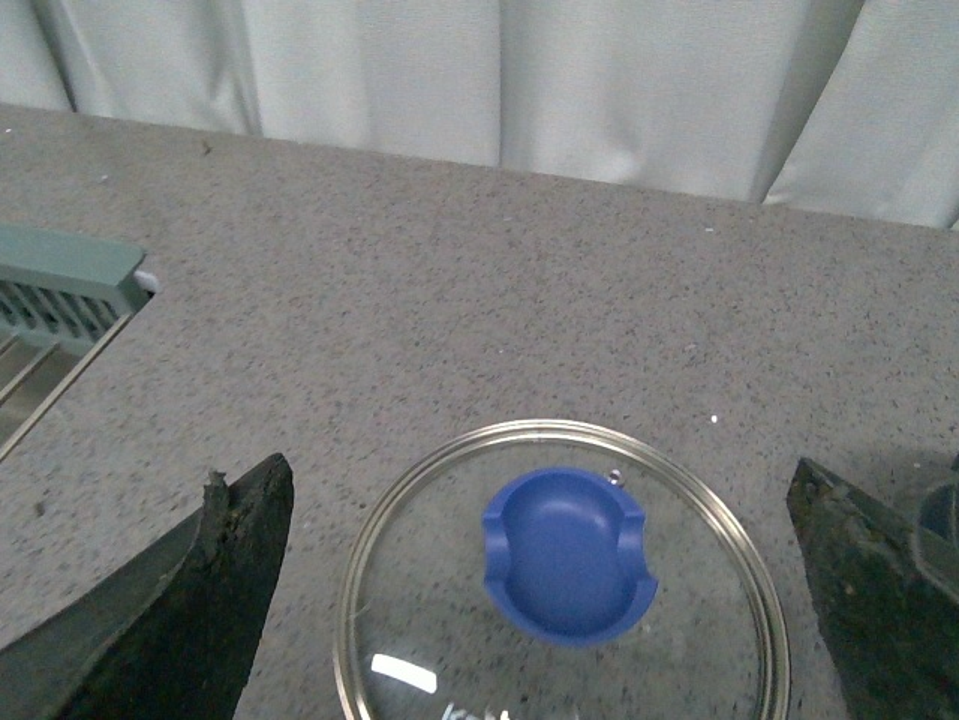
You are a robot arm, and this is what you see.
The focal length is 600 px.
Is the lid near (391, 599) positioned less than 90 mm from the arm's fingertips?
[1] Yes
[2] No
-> [2] No
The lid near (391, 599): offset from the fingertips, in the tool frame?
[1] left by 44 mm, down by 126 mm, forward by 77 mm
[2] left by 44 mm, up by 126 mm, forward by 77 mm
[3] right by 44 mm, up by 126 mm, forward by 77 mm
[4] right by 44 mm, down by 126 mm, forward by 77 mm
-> [1] left by 44 mm, down by 126 mm, forward by 77 mm
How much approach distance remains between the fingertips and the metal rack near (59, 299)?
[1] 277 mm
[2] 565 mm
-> [1] 277 mm
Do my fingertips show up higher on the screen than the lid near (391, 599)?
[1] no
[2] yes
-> [2] yes
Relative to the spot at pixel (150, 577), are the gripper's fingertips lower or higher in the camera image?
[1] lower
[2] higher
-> [2] higher
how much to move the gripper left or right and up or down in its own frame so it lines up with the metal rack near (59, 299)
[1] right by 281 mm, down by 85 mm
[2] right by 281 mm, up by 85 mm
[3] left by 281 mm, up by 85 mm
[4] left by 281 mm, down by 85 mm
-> [4] left by 281 mm, down by 85 mm
